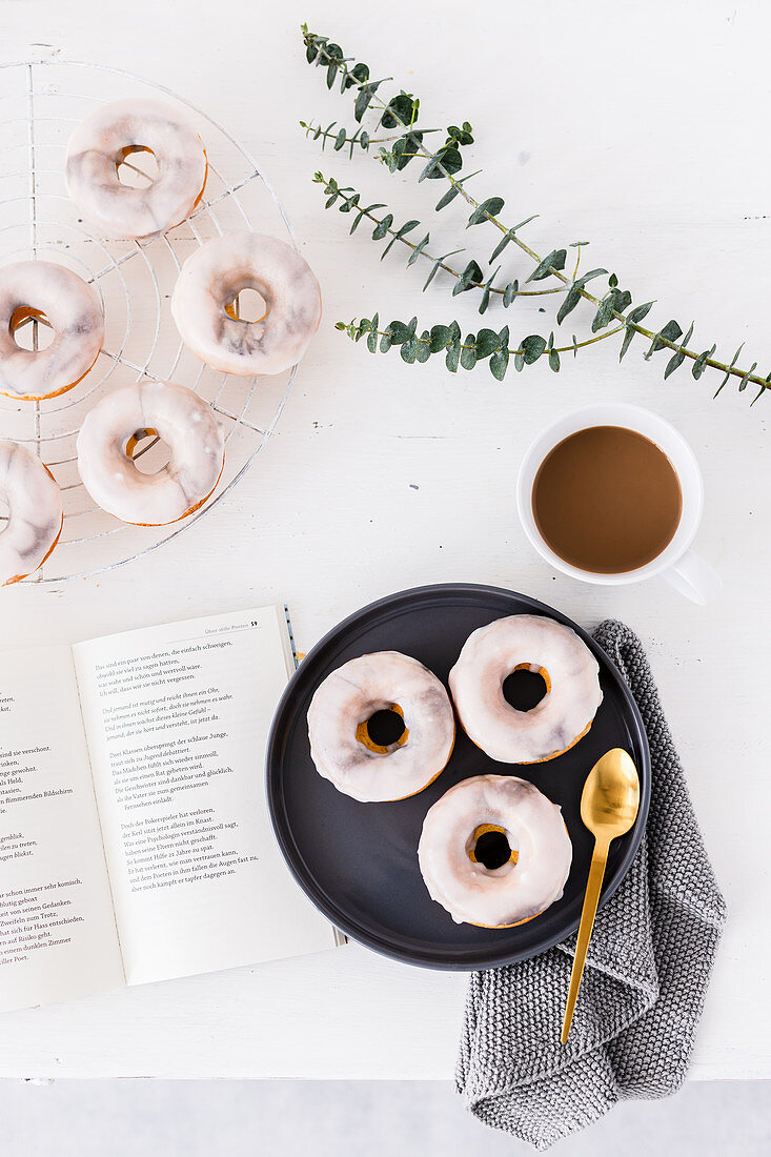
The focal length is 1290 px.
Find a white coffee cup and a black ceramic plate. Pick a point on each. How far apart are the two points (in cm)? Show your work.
White coffee cup: pixel (690, 485), depth ~ 67.7 cm
Black ceramic plate: pixel (389, 834), depth ~ 70.8 cm
Difference in the image plane ~ 24.6 cm
Depth difference = 70.8 - 67.7 = 3.1 cm
Distance = sqrt(difference in the image plane**2 + depth difference**2) = sqrt(24.6**2 + 3.1**2) = 24.8 cm
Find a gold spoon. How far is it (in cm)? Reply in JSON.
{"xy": [605, 829], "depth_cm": 68.3}
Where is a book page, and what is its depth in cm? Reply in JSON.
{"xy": [191, 794], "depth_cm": 73.7}
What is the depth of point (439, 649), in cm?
70.9
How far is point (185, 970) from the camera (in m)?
0.733
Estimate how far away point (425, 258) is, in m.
0.736
